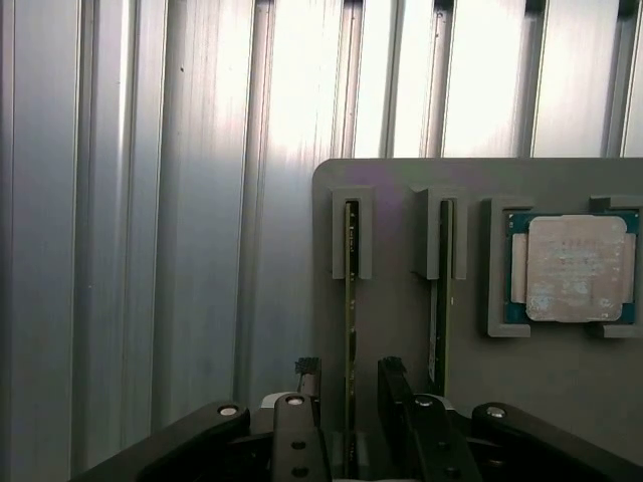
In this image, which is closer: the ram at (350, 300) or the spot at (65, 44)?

The ram at (350, 300).

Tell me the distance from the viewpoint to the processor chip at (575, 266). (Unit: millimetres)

158 millimetres.

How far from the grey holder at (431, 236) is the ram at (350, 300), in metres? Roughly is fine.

0.04 metres.

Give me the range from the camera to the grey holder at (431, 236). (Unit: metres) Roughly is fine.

0.15 metres.

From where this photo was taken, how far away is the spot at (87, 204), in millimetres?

186 millimetres.

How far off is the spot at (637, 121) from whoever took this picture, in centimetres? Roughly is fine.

17 centimetres.

